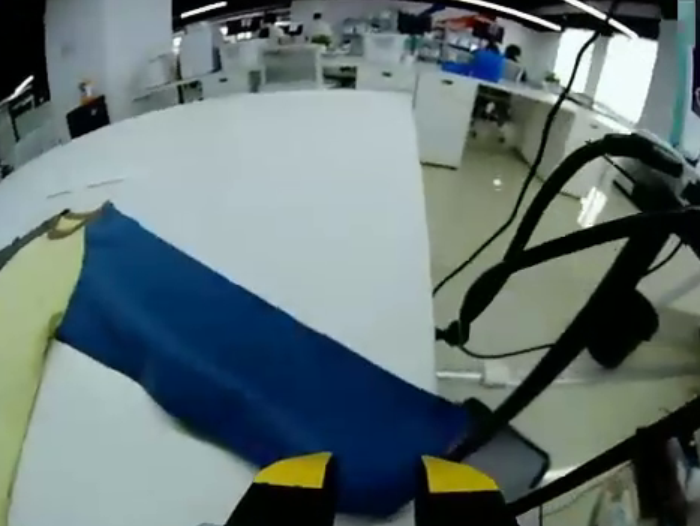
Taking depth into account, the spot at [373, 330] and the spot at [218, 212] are 209 millimeters apart.
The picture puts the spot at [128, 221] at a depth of 294 millimeters.
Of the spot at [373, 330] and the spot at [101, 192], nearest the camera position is the spot at [373, 330].
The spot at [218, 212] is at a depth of 302 millimeters.
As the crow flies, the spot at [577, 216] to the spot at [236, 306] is 2541 millimeters.
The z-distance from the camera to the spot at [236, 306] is 192 millimeters.
